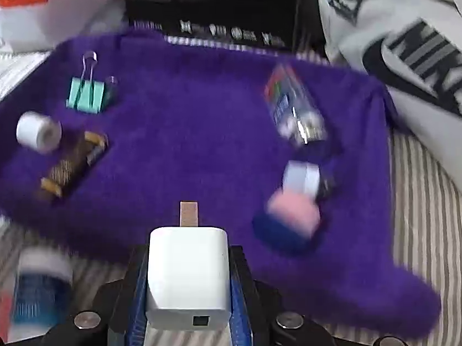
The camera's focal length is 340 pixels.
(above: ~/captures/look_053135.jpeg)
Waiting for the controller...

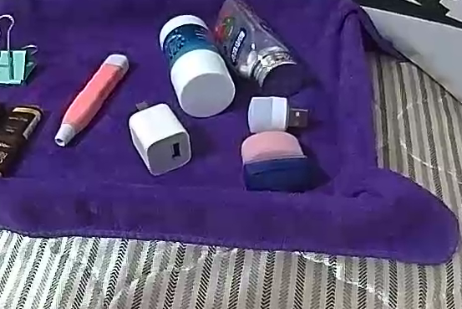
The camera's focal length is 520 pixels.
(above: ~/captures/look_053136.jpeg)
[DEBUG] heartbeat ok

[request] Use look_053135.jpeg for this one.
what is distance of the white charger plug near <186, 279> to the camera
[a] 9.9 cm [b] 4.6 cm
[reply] [a] 9.9 cm
